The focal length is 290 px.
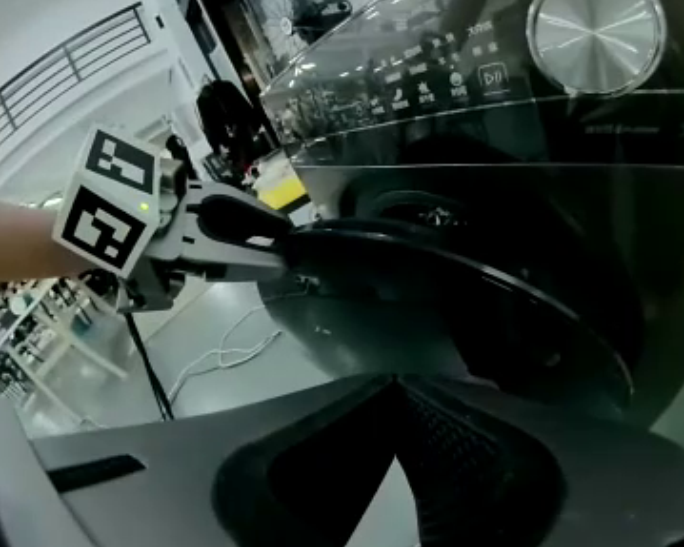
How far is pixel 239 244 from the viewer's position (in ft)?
0.833

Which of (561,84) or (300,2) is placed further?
(300,2)

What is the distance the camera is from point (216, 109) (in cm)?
270.2

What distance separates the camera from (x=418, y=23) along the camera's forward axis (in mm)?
139

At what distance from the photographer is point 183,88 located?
352.2cm

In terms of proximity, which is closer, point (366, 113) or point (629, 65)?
point (629, 65)

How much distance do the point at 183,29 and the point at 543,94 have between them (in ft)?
15.332

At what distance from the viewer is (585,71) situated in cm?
7.9

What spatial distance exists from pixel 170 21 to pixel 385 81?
4656mm

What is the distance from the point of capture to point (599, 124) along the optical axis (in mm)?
100

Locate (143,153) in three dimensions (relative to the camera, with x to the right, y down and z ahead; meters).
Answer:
(-0.166, -0.091, 0.206)

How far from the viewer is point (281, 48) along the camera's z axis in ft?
6.389

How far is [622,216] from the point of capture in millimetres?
121

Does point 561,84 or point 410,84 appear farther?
point 410,84

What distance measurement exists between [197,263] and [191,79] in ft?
13.999

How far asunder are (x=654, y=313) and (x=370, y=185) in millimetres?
301

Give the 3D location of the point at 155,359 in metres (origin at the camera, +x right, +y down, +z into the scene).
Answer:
(-1.191, 0.560, 1.724)
